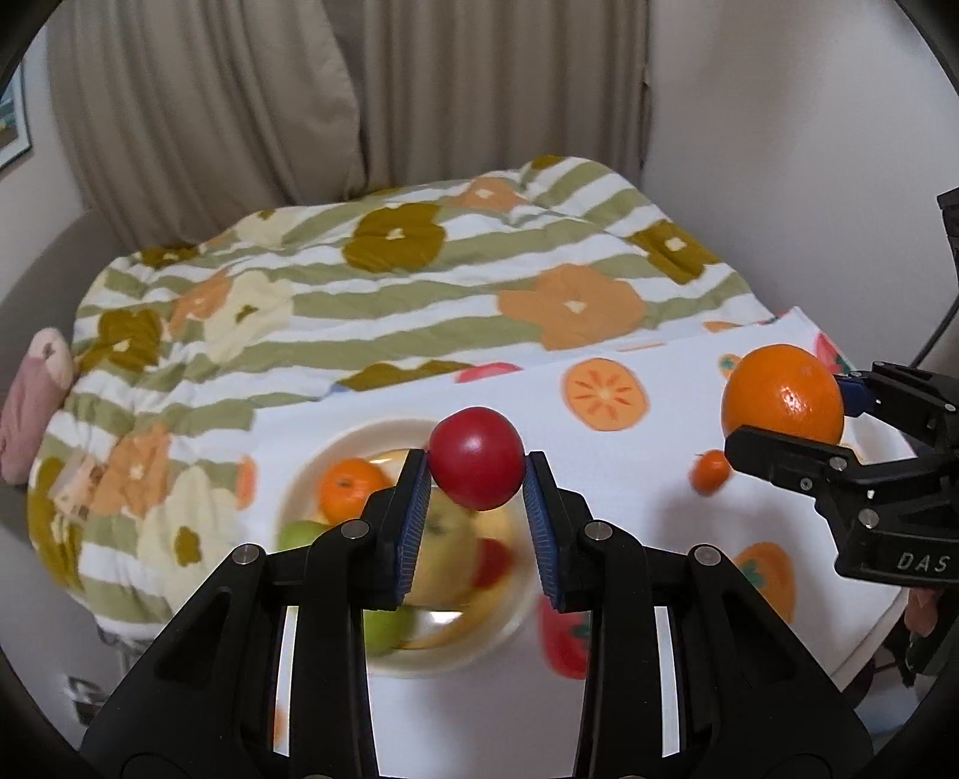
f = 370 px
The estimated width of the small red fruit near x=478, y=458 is 30 mm.
